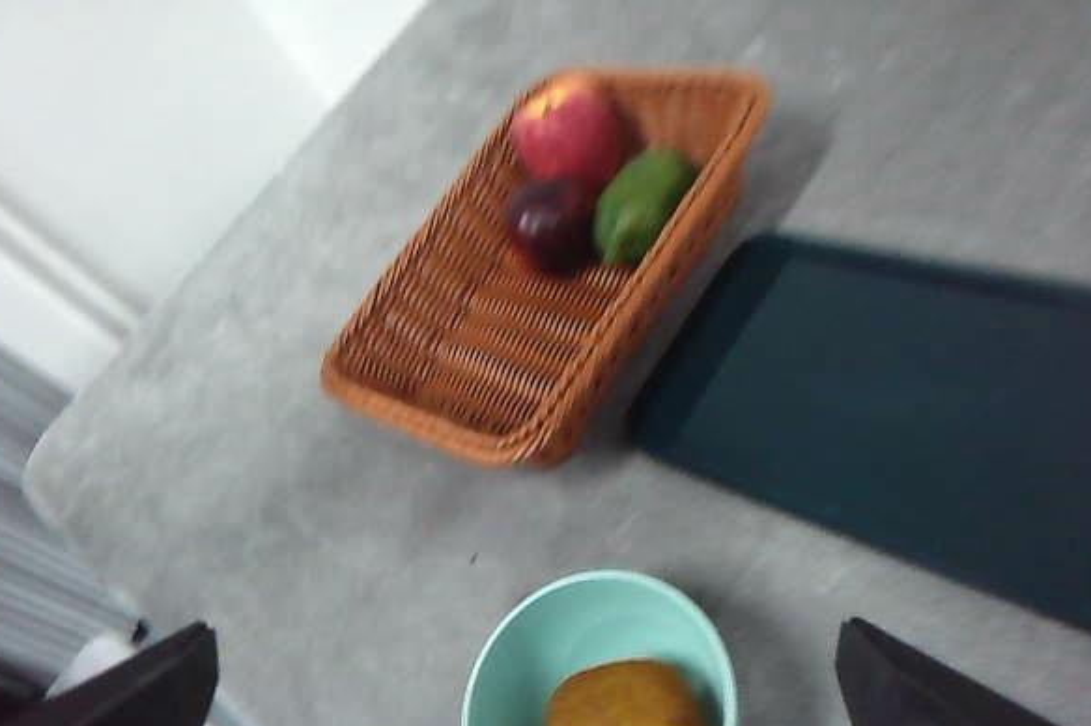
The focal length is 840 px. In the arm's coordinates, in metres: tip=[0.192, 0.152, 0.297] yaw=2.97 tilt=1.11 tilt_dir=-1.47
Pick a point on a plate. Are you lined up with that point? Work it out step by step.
Plate: pixel (901, 424)
Where the gripper would land if lowered vertically: below the image
Error right in the image ≈ 0.069 m
Error up in the image ≈ 0.210 m
Image right, in the arm's axes = (cos(yaw), sin(yaw)) = (cos(2.97), sin(2.97)) = (-0.985, 0.171)
Image up, in the arm's axes = (-sin(yaw), cos(yaw)) = (-0.171, -0.985)
Move = error right × image right + error up × image up = 0.069 × (-0.985, 0.171) + 0.210 × (-0.171, -0.985) = (-0.104, -0.195) m
New position = tip + move = (0.192, 0.152) + (-0.104, -0.195) = (0.088, -0.043) m
Length of the move = √((-0.104)² + (-0.195)²) = 0.221 m
Lined up (within 0.02 m)? 0.221 ≥ 0.02, so no
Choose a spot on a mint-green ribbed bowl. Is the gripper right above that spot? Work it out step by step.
Mint-green ribbed bowl: pixel (510, 719)
Where the gripper would land if lowered vertically: below the image
Error right in the image ≈ -0.128 m
Error up in the image ≈ 0.088 m
Image right, in the arm's axes = (cos(yaw), sin(yaw)) = (cos(2.97), sin(2.97)) = (-0.985, 0.171)
Image up, in the arm's axes = (-sin(yaw), cos(yaw)) = (-0.171, -0.985)
Move = error right × image right + error up × image up = -0.128 × (-0.985, 0.171) + 0.088 × (-0.171, -0.985) = (0.111, -0.109) m
New position = tip + move = (0.192, 0.152) + (0.111, -0.109) = (0.303, 0.043) m
Length of the move = √(0.111² + (-0.109)²) = 0.156 m
Lined up (within 0.02 m)? 0.156 ≥ 0.02, so no
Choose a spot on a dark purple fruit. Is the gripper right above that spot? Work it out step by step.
Dark purple fruit: pixel (550, 221)
Where the gripper would land if lowered vertically: below the image
Error right in the image ≈ -0.082 m
Error up in the image ≈ 0.373 m
Image right, in the arm's axes = (cos(yaw), sin(yaw)) = (cos(2.97), sin(2.97)) = (-0.985, 0.171)
Image up, in the arm's axes = (-sin(yaw), cos(yaw)) = (-0.171, -0.985)
Move = error right × image right + error up × image up = -0.082 × (-0.985, 0.171) + 0.373 × (-0.171, -0.985) = (0.017, -0.381) m
New position = tip + move = (0.192, 0.152) + (0.017, -0.381) = (0.209, -0.229) m
Length of the move = √(0.017² + (-0.381)²) = 0.381 m
Lined up (within 0.02 m)? 0.381 ≥ 0.02, so no
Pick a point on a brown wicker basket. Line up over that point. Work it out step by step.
Brown wicker basket: pixel (531, 260)
Where the gripper would land if lowered vertically: below the image
Error right in the image ≈ -0.105 m
Error up in the image ≈ 0.374 m
Image right, in the arm's axes = (cos(yaw), sin(yaw)) = (cos(2.97), sin(2.97)) = (-0.985, 0.171)
Image up, in the arm's axes = (-sin(yaw), cos(yaw)) = (-0.171, -0.985)
Move = error right × image right + error up × image up = -0.105 × (-0.985, 0.171) + 0.374 × (-0.171, -0.985) = (0.039, -0.386) m
New position = tip + move = (0.192, 0.152) + (0.039, -0.386) = (0.231, -0.234) m
Length of the move = √(0.039² + (-0.386)²) = 0.388 m
Already lined up (within 0.02 m)? 0.388 ≥ 0.02, so no
